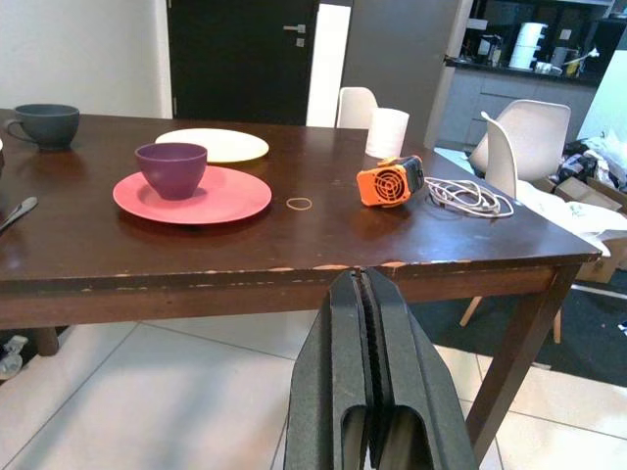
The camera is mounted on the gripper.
I'd like to know which is nearer the camera: the point at [453, 208] or the point at [250, 214]. Answer: point at [250, 214]
I'd like to know which is nearer the camera: the point at [4, 249] or the point at [42, 211]. Answer: point at [4, 249]
Any idea how far the point at [372, 171] is from the point at [177, 194], in inches? Just the number. Answer: 11.3
Measure the straight-line distance from the point at [453, 208] to the point at [411, 216]. Measure in inches. Just the number. Answer: 3.9
Camera distance of the point at [411, 216], in inches? Just the number. Answer: 23.8
The point at [177, 194] — depth, in inches? Just the number. Answer: 21.7
What depth would a depth sensor at the camera report for the point at [372, 171], in inches? Just the number. Answer: 23.6
